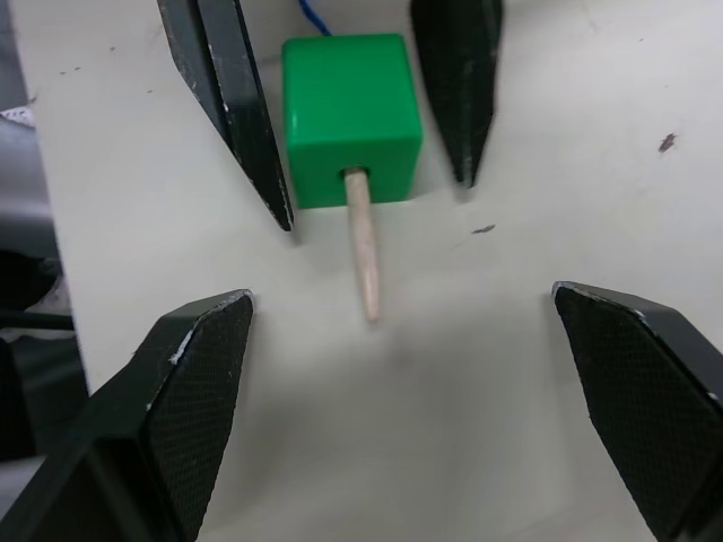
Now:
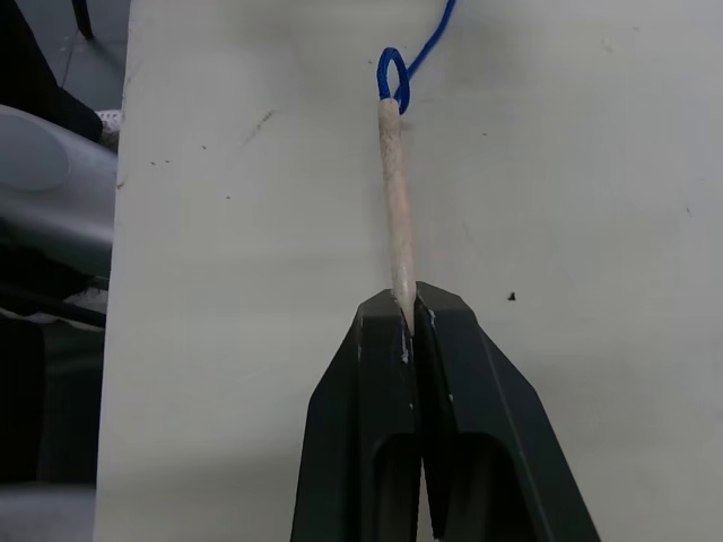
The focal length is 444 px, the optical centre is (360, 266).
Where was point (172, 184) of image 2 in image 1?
[87, 89]
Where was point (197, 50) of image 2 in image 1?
out of view
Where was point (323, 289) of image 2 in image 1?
hidden
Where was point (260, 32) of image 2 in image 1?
out of view
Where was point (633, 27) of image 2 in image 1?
out of view
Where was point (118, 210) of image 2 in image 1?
[37, 123]
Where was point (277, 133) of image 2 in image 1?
hidden
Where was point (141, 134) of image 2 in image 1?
[42, 48]
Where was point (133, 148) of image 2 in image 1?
[37, 62]
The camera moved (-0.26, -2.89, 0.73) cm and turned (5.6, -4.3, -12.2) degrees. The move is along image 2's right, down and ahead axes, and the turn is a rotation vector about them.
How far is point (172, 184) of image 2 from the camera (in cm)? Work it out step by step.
Match in image 1: (87, 89)
Lens distortion: small
With the camera's turn undone = (87, 89) rotated by (-5.6, 4.3, 12.2) degrees = (175, 97)
Shift in y = 97 − 184 = -87 px
Pixels from centre = 97 − 266 = -169 px
Depth = (focal length × move down − pixels from centre × move ahead) / shift = (444 × (-2.89) − (-169) × 0.73) / (-87) = (-1283.16 − (-123.37)) / (-87) = -1159.79 / (-87) = 13.3 cm
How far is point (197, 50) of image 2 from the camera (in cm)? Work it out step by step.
Match in image 1: out of view, so can't triangulate
Depth by eye ≈ 15.6 cm
